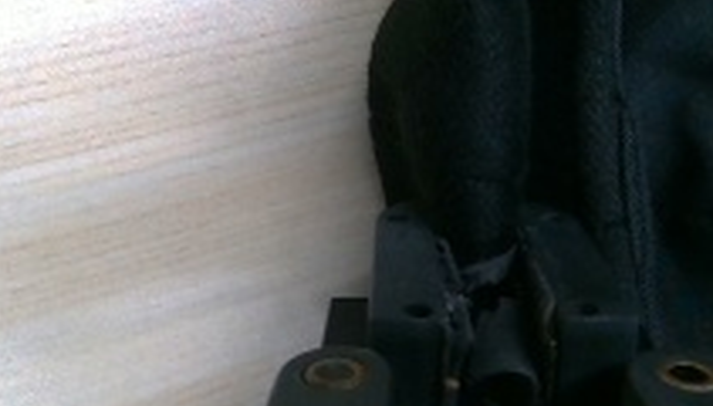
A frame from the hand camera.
The z-distance from the camera to point (552, 373) is 7.8 cm.
The z-distance from the camera to point (55, 109) is 11.7 cm.
The distance between the lens and point (282, 96) is 12.8 cm.
The vector from point (55, 109) to point (11, 285) has a length of 2.8 cm.
Point (309, 72) appears at a camera distance of 12.9 cm.
Taking depth into account, point (309, 72) and point (282, 96) are 0.6 cm apart.
